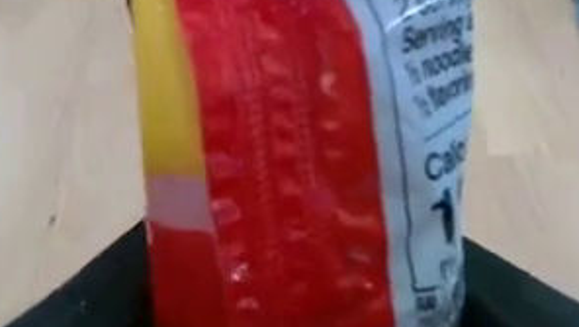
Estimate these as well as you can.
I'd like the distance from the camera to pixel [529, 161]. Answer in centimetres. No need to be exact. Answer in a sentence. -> As far as I can tell, pixel [529, 161] is 37 cm from the camera.
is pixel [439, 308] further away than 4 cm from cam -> yep
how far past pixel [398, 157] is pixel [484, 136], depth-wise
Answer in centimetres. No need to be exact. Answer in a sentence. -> Pixel [484, 136] sits deeper in the scene than pixel [398, 157], by 30 cm.
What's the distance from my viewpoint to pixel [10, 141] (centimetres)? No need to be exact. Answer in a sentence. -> The distance between the lens and pixel [10, 141] is 36 cm.
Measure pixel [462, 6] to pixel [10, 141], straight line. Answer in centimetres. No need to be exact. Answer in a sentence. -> The estimated distance from pixel [10, 141] to pixel [462, 6] is 34 cm.
